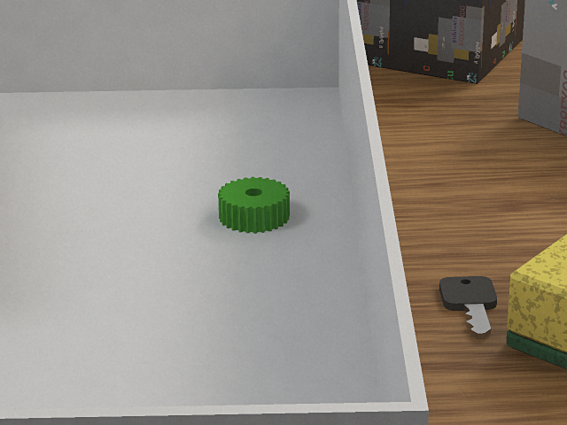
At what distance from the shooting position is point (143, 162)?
2.288 feet

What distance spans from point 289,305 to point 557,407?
0.11m

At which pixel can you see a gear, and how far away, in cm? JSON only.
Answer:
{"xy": [253, 204], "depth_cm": 63.1}

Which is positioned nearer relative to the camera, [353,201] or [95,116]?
[353,201]

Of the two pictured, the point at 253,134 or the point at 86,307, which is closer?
the point at 86,307

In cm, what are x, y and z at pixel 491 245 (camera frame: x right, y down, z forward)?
(8.6, 1.4, 62.8)

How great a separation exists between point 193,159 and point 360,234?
0.12 meters

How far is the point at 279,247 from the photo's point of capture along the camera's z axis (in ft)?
2.04

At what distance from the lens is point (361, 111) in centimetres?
58.4

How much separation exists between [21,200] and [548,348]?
248mm

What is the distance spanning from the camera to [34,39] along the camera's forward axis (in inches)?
29.99

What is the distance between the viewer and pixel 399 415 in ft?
1.28

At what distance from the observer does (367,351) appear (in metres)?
0.55

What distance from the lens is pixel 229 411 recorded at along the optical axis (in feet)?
1.28

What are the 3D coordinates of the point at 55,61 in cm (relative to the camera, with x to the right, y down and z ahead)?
(-11.6, -7.7, 76.7)

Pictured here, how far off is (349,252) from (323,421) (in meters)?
0.23

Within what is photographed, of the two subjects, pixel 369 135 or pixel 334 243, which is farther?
pixel 334 243

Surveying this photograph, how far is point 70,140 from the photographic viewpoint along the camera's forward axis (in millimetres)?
721
